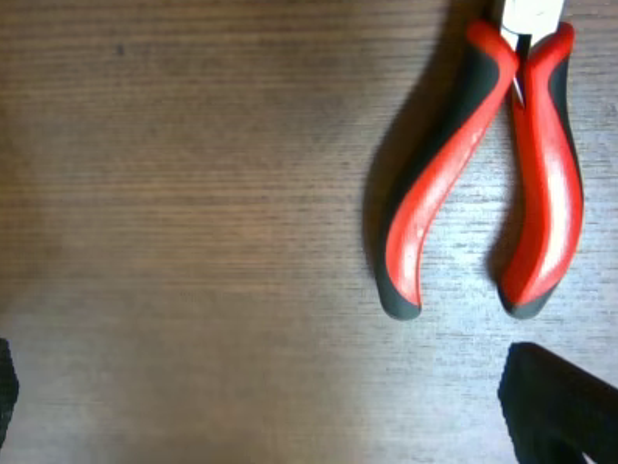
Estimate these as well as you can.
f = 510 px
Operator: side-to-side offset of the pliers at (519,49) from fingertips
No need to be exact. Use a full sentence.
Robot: The off-center distance of the pliers at (519,49) from the gripper centerline is 6 centimetres to the right.
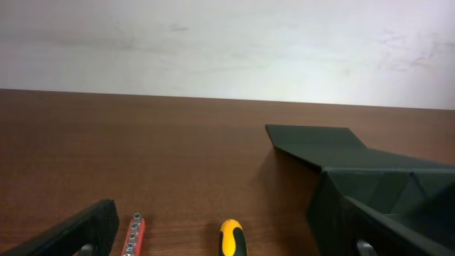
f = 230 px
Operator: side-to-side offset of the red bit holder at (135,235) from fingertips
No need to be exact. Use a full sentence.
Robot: The off-center distance of the red bit holder at (135,235) from the gripper centerline is 10 centimetres to the left.
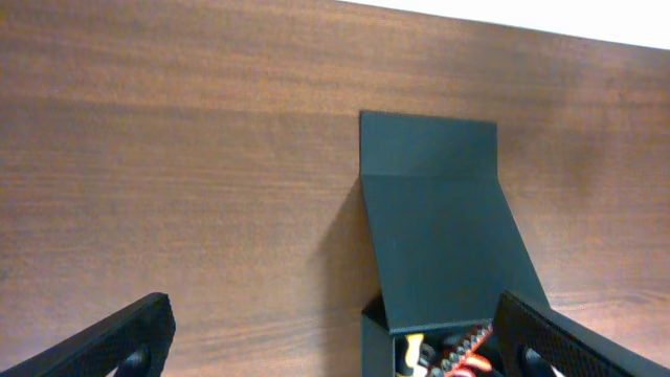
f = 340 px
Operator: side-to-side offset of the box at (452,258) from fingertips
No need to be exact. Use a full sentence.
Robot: The off-center distance of the box at (452,258) from the gripper centerline is 13 centimetres to the right.
